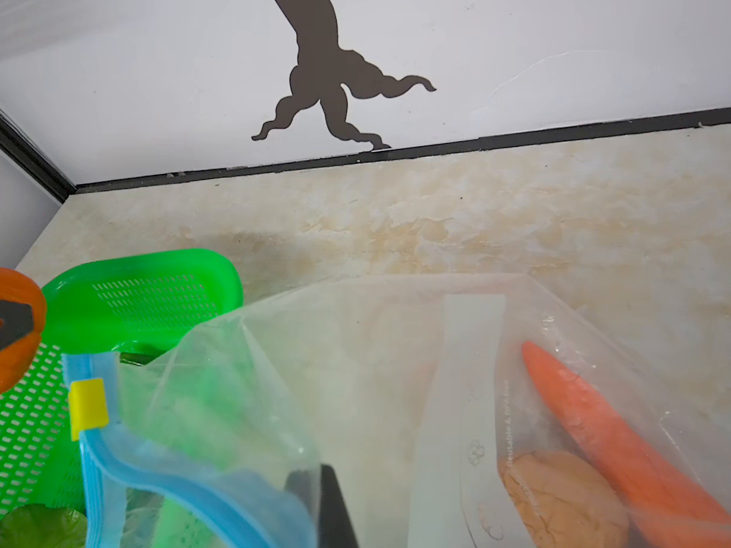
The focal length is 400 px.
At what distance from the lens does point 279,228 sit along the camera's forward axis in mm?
467

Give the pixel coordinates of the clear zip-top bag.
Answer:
(373, 355)

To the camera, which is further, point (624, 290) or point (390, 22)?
point (390, 22)

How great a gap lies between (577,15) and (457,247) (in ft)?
0.73

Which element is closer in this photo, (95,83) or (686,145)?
(686,145)

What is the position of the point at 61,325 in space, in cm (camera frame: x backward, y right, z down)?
(-38.2, -32.1, 5.1)

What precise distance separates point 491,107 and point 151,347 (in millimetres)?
449

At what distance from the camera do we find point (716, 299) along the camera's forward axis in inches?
12.15

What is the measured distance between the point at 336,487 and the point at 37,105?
760 mm

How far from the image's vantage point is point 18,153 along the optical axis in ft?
2.04

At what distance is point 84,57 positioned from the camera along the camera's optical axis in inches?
19.15

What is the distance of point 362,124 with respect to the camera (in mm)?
501

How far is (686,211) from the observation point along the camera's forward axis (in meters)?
0.35

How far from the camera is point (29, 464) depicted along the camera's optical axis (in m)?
0.34

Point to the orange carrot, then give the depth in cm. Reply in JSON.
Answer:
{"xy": [622, 465], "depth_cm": 24.5}

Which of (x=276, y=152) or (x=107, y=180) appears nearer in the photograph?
(x=276, y=152)

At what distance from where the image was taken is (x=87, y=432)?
108 mm

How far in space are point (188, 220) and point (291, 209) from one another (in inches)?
6.33

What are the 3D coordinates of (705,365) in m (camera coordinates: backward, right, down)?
(-0.289, 0.212, 0.054)

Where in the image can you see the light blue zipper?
(189, 484)
